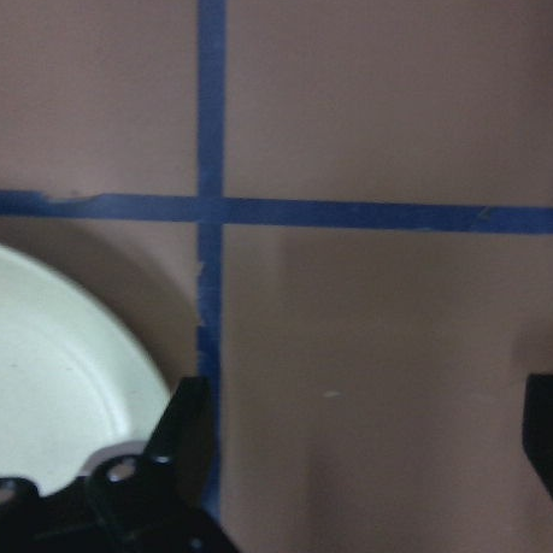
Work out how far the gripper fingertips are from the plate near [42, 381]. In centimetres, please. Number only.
13.9
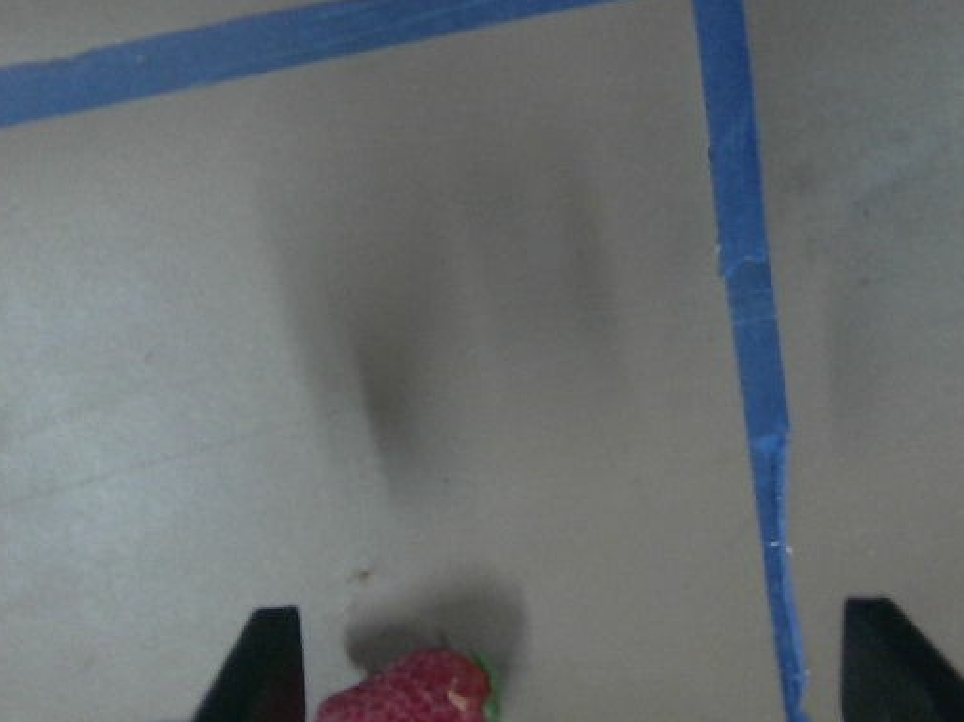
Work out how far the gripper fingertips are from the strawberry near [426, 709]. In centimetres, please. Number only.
3.6
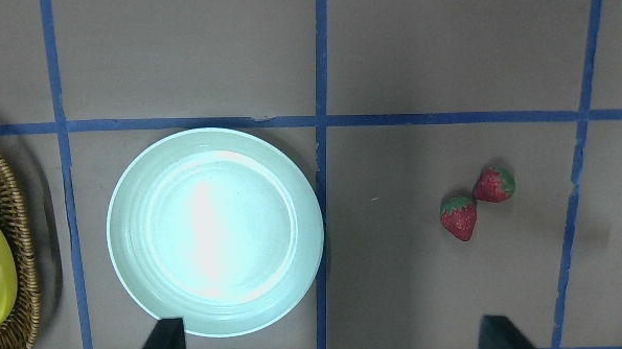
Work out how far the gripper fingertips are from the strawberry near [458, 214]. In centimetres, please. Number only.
31.2
